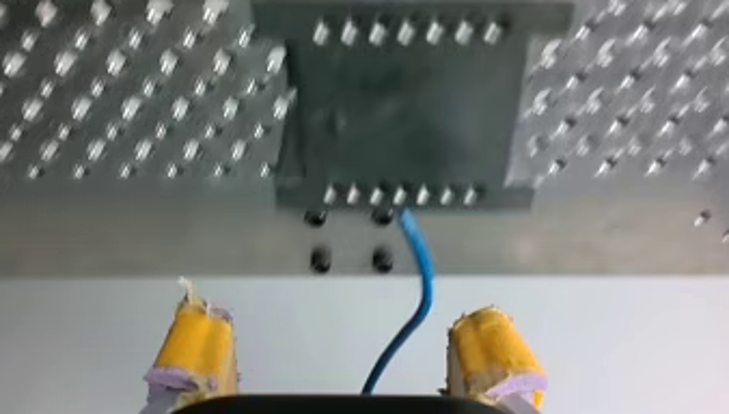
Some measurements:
In camera coordinates, pixel column 126, row 343 has a depth of 77.6 centimeters.
From where the picture was taken, pixel column 652, row 156 is about 26.9 centimeters away.
Pixel column 527, row 253 sits 30.3 centimeters from the camera.
Along the camera's viewing axis, pixel column 359, row 274 is 31.2 centimeters out.
Comparing how far pixel column 274, row 141 and pixel column 322, row 257 are from the camera, the farther is pixel column 322, row 257.
